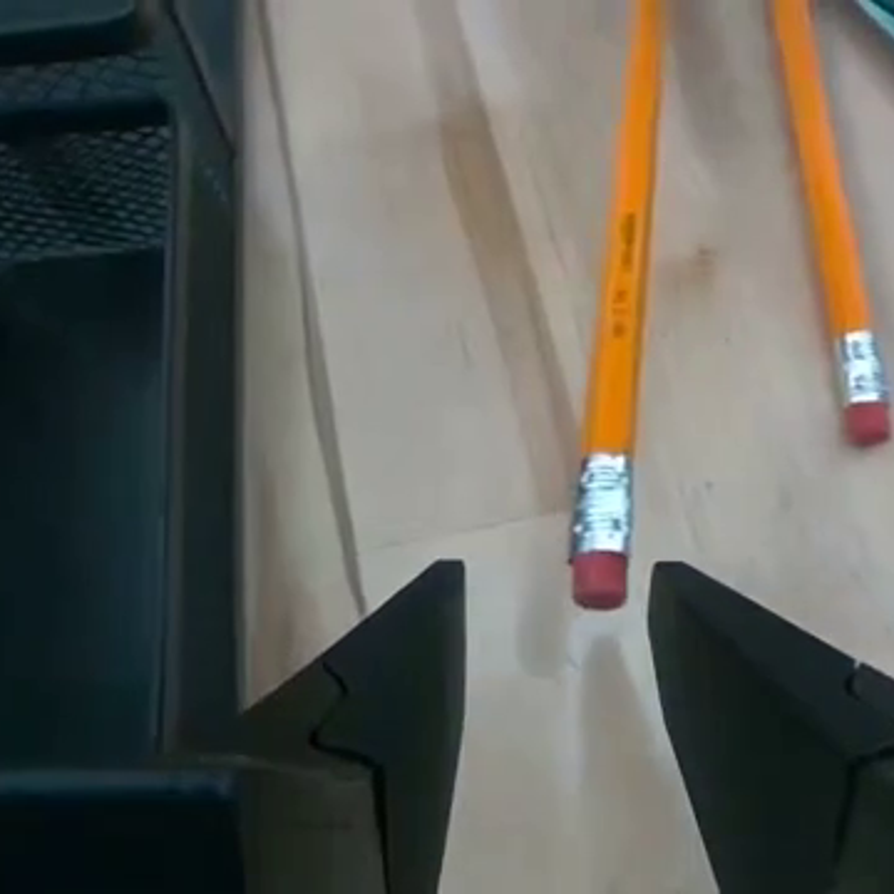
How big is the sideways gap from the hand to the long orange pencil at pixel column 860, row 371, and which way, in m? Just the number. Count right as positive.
+0.059
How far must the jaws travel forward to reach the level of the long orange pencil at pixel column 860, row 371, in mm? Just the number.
49
